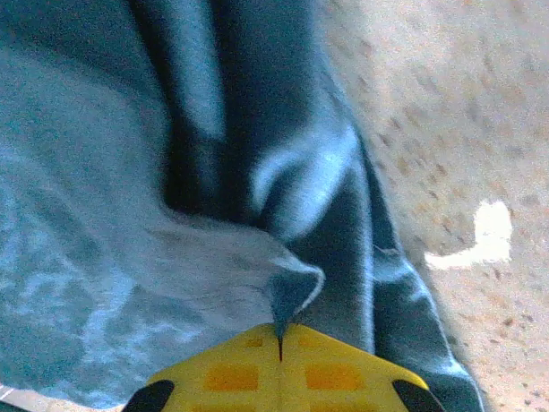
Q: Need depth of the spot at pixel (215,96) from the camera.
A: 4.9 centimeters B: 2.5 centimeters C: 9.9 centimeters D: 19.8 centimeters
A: C
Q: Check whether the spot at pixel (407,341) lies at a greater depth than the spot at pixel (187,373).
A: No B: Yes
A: B
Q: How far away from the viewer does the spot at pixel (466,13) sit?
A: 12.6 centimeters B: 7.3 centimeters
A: B
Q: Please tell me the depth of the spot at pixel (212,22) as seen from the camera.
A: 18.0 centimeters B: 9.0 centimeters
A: B
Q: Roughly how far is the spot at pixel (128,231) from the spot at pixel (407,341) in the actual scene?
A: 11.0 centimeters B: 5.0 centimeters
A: A
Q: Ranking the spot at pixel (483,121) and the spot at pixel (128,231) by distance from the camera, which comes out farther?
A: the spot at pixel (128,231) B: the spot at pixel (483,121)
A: A
